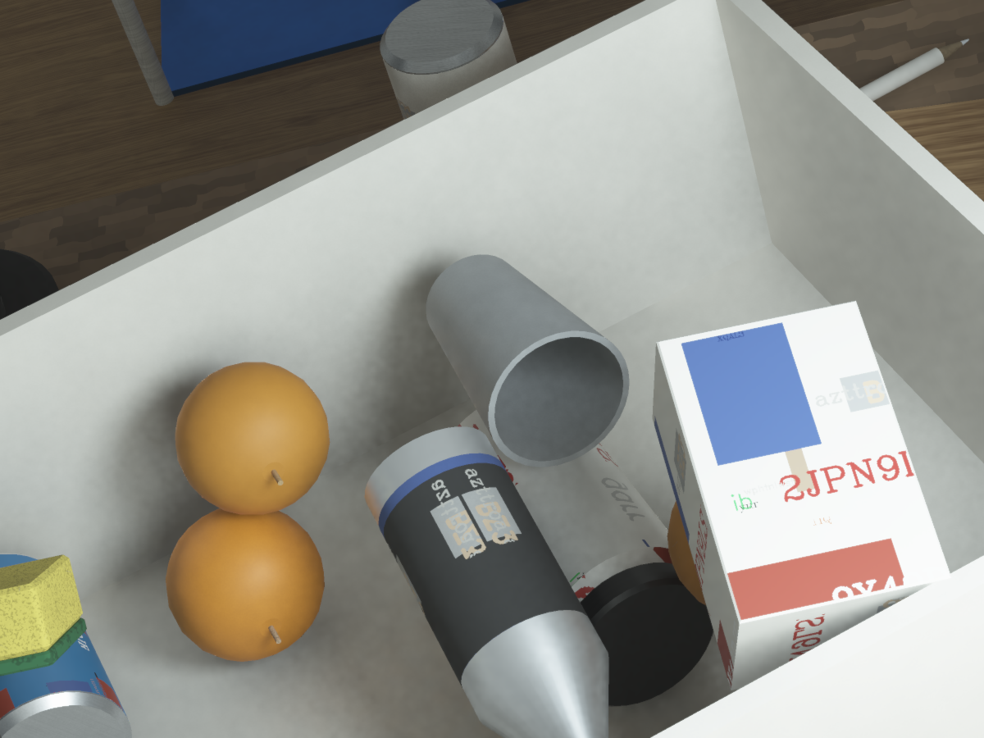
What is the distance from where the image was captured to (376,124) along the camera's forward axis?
2690 mm

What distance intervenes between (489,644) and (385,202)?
25.7 cm

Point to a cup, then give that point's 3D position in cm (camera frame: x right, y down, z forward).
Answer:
(547, 383), at (2.5, 0.7, 118.1)

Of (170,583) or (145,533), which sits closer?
(170,583)

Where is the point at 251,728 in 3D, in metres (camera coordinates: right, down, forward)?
(-0.110, 0.165, 1.181)

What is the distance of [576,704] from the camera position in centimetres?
103.6

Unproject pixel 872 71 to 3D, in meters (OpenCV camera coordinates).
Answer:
(0.209, -0.164, 1.420)

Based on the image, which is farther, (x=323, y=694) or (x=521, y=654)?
(x=323, y=694)

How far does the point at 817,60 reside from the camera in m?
1.158

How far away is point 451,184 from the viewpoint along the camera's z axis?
1221 millimetres

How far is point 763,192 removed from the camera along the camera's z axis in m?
1.303

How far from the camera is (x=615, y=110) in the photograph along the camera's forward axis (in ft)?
4.061

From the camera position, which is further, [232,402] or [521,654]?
[232,402]

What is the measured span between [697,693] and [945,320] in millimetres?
198

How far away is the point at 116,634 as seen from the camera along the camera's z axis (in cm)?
124.6

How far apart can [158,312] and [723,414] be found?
1.100 feet

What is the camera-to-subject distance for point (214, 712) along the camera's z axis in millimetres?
1194

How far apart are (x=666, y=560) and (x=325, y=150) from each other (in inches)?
18.50
